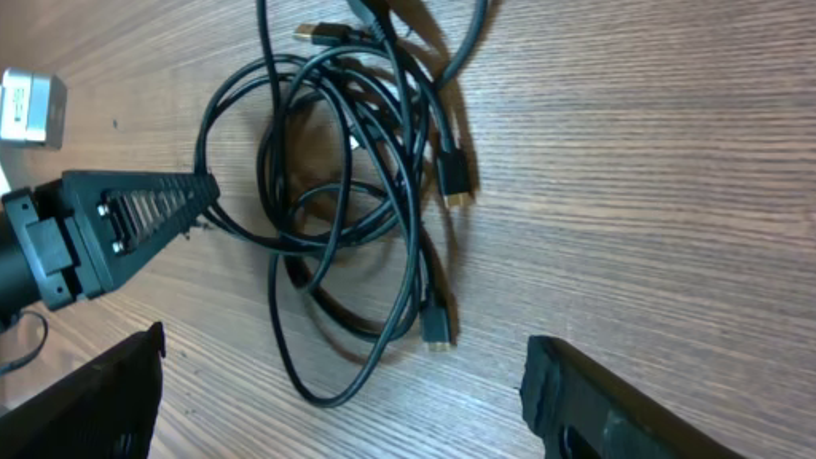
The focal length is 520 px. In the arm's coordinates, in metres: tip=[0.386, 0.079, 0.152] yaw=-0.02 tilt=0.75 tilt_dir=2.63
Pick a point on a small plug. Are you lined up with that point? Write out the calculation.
Small plug: pixel (453, 161)
Where the gripper would land, going straight down: (594, 227)
Offset right in the image ~ -0.065 m
Offset up in the image ~ 0.025 m
Image right, in the arm's axes = (cos(yaw), sin(yaw)) = (cos(-0.02), sin(-0.02)) = (1.000, -0.020)
Image up, in the arm's axes = (-sin(yaw), cos(yaw)) = (0.020, 1.000)
Move = offset right * image right + offset up * image up = -0.065 * (1.000, -0.020) + 0.025 * (0.020, 1.000) = (-0.065, 0.026) m
Target = tip + move = (0.386, 0.079) + (-0.065, 0.026) = (0.321, 0.105) m
Distance to move = sqrt((-0.065)**2 + 0.026**2) = 0.070 m
Lined up (within 0.02 m)? 0.070 >= 0.02, so no
